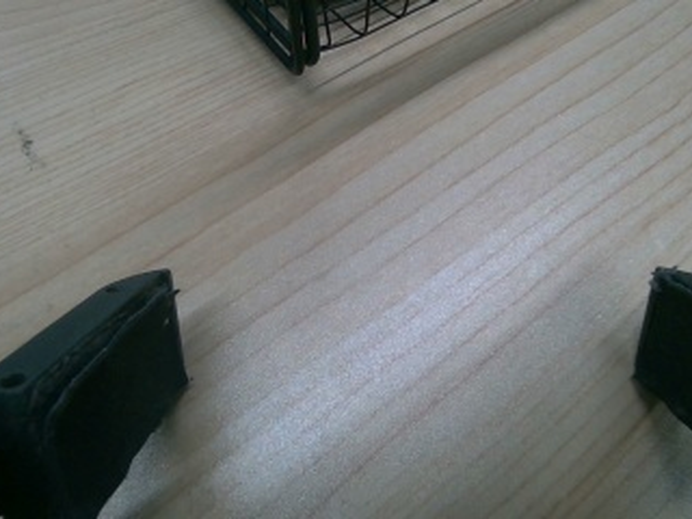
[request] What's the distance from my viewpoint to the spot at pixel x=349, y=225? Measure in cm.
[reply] ~11.2cm
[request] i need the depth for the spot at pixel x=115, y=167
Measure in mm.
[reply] ~122mm
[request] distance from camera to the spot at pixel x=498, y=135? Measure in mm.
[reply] ~122mm
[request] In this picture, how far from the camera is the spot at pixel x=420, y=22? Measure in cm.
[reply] ~14.2cm
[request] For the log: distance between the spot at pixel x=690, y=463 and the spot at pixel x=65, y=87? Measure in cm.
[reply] ~17.6cm
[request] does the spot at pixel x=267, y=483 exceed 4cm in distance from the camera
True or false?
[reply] true
